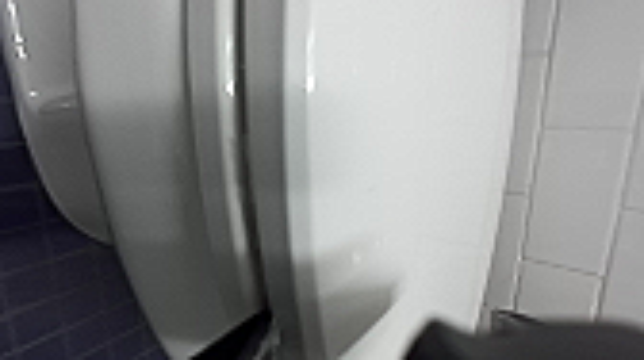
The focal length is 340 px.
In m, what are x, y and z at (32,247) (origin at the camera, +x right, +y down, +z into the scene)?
(-0.358, 0.072, 0.429)

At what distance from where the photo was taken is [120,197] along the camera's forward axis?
0.131m

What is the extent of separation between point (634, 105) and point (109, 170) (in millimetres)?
463

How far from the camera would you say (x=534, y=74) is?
0.394 m

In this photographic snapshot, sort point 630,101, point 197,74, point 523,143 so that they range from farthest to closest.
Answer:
point 523,143
point 630,101
point 197,74

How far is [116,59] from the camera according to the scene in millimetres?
114

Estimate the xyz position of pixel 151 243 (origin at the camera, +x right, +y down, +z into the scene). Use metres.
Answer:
(-0.065, 0.021, 0.135)

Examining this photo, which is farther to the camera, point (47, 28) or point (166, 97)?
point (47, 28)

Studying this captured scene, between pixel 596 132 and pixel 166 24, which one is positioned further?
pixel 596 132

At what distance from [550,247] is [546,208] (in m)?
0.047

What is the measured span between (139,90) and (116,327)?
0.542 m

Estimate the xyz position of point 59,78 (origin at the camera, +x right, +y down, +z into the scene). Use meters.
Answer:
(-0.306, -0.132, 0.404)

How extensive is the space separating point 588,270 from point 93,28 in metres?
0.498

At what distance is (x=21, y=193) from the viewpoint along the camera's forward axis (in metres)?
0.413

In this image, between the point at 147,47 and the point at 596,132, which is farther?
the point at 596,132

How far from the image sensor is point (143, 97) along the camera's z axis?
0.374 ft

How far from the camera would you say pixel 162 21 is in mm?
104

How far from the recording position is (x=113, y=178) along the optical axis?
13.0 cm

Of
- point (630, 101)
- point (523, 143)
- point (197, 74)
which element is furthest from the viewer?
point (523, 143)

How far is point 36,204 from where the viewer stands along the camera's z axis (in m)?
0.426

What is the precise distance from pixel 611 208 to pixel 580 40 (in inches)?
7.28

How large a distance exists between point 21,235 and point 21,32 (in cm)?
23.6

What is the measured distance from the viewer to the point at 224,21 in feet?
0.309
